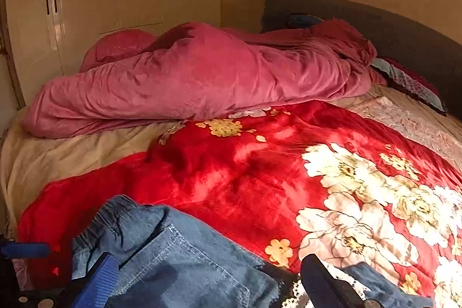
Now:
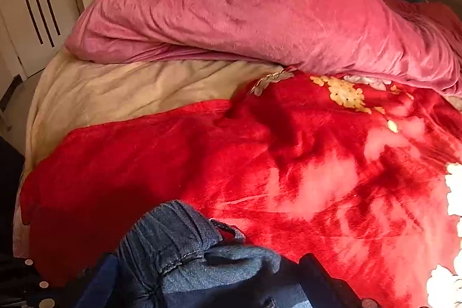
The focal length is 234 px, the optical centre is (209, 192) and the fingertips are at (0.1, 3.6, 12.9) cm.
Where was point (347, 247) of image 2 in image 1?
[226, 211]
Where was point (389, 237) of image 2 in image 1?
[255, 199]
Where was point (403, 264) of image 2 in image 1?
[269, 211]
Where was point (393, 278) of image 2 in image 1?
[263, 220]
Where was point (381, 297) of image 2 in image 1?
[256, 230]
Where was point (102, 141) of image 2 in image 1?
[69, 187]
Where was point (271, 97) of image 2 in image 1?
[171, 143]
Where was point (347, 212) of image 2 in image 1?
[224, 194]
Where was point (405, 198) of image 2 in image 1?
[264, 175]
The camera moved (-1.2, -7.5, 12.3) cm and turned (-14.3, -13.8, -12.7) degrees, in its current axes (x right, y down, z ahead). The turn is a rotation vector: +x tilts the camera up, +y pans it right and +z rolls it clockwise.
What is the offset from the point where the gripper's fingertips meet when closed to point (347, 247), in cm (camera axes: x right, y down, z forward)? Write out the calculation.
In image 1: (226, 211)
Lens distortion: too large to triangulate
Depth by eye ≈ 14.5 cm
Right of the camera ≈ 10.1 cm
Down from the camera ≈ 4.0 cm
From the fingertips = (right, down, depth) − fingertips = (10.1, 4.0, 14.5) − (0.1, 3.6, 12.9) = (10.0, 0.4, 1.6) cm
Between the fingers? no
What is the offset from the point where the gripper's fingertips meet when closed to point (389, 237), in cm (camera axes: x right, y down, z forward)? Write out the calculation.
In image 1: (255, 199)
Lens distortion: too large to triangulate
Depth by eye ≈ 13.9 cm
Right of the camera ≈ 14.0 cm
Down from the camera ≈ 3.6 cm
From the fingertips = (right, down, depth) − fingertips = (14.0, 3.6, 13.9) − (0.1, 3.6, 12.9) = (13.9, 0.0, 1.0) cm
Between the fingers? no
